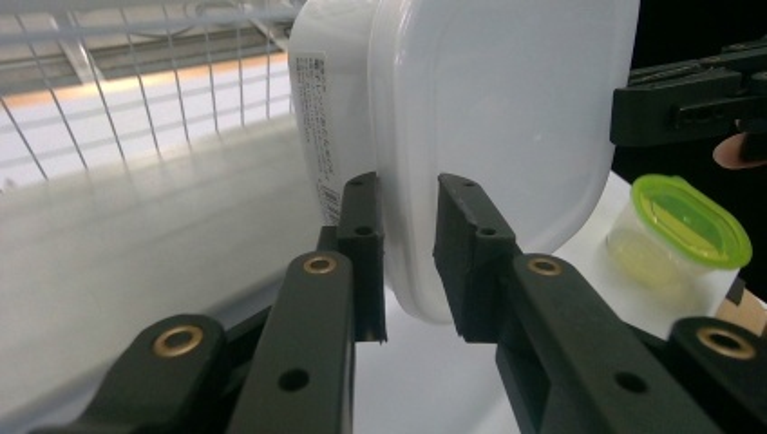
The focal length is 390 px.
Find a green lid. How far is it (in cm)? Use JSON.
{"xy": [691, 221], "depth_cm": 36.5}
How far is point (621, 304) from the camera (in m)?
0.342
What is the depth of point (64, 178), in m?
0.280
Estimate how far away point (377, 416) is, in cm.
23.8
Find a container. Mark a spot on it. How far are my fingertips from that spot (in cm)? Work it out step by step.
Where the fingertips would meet: pixel (419, 239), depth ≈ 11.2 cm
Container: pixel (677, 239), depth ≈ 33.1 cm
Forward = object depth - fingertip depth = 33.1 - 11.2 = 21.9 cm
Right of the fingertips ≈ 24.1 cm
Down from the fingertips ≈ 1.3 cm
Total distance = √(forward² + right² + down²) = √(21.9² + 24.1² + 1.3²) = 32.6 cm
